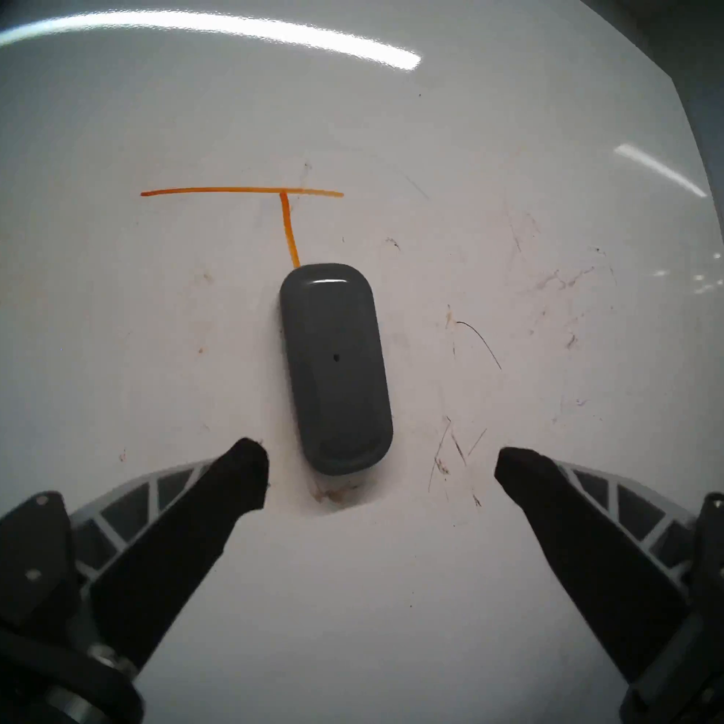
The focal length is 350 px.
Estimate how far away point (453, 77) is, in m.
0.298
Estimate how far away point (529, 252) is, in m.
0.324
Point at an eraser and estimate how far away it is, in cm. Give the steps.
Pixel: (336, 367)
Edge pixels: (318, 263), (352, 475)
Size in the image = √((352 − 318)² + (475 − 263)²) = 215 px
Physical size ≈ 12.6 cm
Distance from the camera = focal length × physical size / size in the image = 350 × 12.6 / 215 = 20.5 cm
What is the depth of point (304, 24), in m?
0.233
